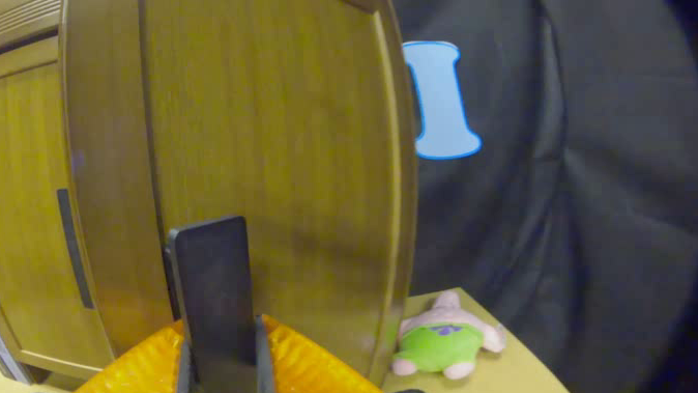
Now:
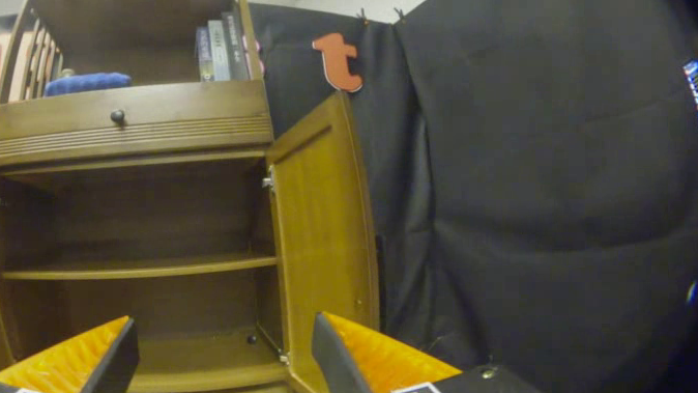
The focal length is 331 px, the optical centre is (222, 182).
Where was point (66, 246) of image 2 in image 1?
hidden
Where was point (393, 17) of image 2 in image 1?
out of view
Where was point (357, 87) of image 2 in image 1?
out of view
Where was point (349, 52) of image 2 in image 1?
out of view
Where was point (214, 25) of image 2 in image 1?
out of view
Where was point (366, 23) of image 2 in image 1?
out of view
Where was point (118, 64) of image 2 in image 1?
out of view
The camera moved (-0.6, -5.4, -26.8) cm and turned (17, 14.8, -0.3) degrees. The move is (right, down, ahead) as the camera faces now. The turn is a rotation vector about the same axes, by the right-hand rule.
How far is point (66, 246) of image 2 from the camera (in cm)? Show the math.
In image 1: hidden, so can't triangulate
Depth by eye: about 85.6 cm
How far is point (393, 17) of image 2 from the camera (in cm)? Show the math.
In image 1: out of view, so can't triangulate
Depth by eye: about 132.0 cm
